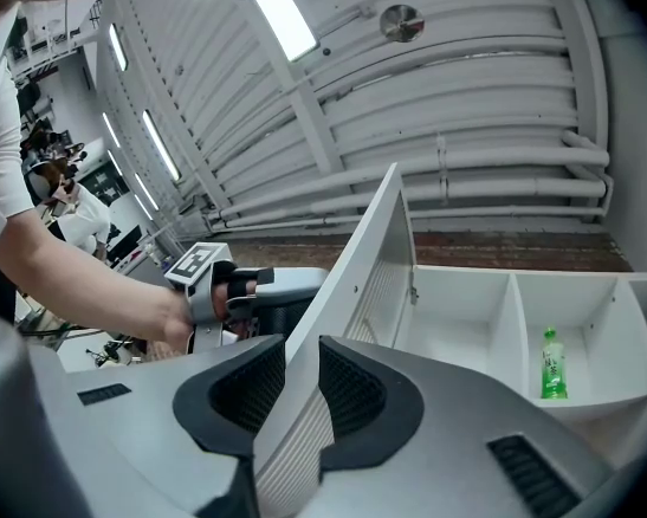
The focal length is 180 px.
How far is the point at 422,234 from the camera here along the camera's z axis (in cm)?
106.1

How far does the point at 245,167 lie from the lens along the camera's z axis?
6.052 ft

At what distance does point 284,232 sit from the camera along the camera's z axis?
183.9cm

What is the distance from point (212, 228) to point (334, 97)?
2397mm

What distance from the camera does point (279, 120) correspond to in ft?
4.17

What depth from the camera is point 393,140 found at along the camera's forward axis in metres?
1.08

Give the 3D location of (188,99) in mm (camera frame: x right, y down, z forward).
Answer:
(-1648, -1998, 1366)

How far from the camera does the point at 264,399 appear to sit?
8.4cm

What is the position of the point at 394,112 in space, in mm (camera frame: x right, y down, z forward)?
(500, -959, 950)

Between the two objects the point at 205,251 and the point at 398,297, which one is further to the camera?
the point at 398,297

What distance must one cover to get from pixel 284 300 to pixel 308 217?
1350 mm

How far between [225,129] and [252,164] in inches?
20.83

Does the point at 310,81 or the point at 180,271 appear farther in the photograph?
the point at 310,81

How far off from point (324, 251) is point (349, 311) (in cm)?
113.9

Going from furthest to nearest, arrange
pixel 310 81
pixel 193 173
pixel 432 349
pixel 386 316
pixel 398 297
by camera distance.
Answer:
pixel 193 173 → pixel 310 81 → pixel 432 349 → pixel 398 297 → pixel 386 316

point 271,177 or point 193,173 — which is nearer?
point 271,177

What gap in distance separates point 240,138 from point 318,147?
3.486 ft

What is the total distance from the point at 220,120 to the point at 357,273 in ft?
7.62

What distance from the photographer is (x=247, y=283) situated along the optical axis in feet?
0.54

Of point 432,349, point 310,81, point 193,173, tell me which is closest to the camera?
point 432,349

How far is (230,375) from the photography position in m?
0.06

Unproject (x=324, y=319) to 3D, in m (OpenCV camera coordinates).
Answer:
(0.001, 0.047, 0.135)

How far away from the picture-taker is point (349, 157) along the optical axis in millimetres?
1309
